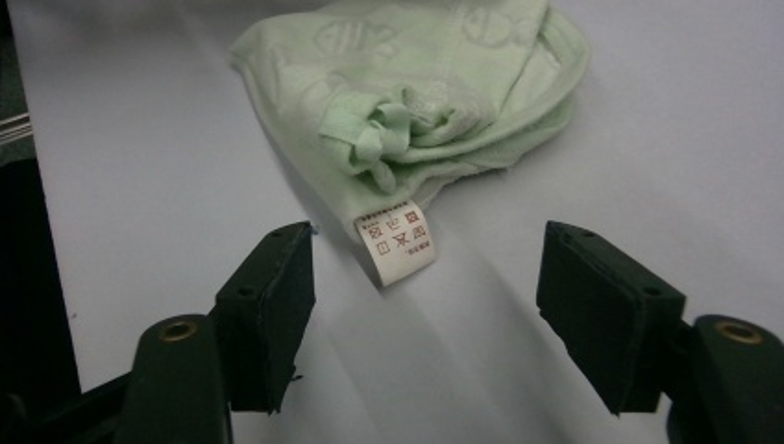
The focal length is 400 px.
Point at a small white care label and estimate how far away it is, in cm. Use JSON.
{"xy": [392, 228], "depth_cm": 12.3}
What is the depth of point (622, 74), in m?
0.174
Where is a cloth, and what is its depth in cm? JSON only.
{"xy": [409, 91], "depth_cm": 12.5}
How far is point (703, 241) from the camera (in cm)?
12.9
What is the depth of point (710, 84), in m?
0.171
